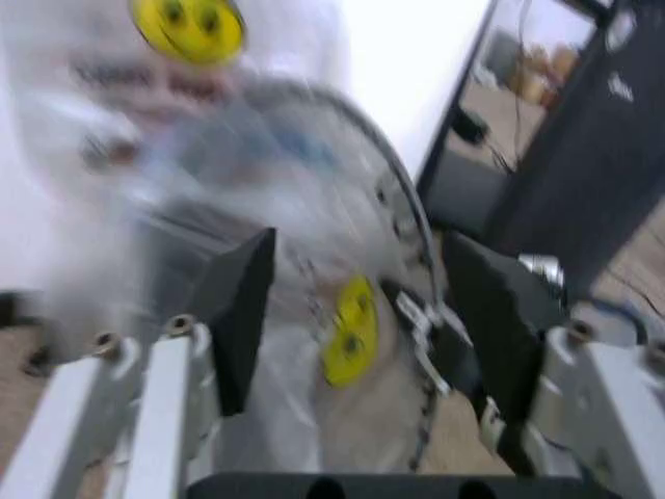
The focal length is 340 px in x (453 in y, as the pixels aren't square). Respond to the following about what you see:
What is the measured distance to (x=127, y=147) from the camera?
382 mm

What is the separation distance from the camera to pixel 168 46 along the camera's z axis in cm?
34.9

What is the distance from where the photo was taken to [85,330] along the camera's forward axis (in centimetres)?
50.5

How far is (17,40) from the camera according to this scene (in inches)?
11.88

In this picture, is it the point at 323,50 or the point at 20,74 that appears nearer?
the point at 20,74

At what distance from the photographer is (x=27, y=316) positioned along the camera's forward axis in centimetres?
46.9

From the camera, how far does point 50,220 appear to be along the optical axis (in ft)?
1.384

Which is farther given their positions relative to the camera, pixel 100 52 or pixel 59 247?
pixel 59 247

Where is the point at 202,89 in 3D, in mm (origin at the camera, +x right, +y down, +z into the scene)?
(-148, -141, 384)

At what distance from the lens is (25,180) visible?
387mm

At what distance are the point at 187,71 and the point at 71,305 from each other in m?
0.325

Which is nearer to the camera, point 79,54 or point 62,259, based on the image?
point 79,54

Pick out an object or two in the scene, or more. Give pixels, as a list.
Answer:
- bag (270,178)

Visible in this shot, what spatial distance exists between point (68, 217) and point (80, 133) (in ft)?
0.395

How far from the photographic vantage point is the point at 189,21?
0.345 m

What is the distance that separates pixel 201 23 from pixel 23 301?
38.2cm

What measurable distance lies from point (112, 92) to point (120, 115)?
20 mm

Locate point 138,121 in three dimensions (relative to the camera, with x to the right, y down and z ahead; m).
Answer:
(-0.216, -0.111, 0.375)
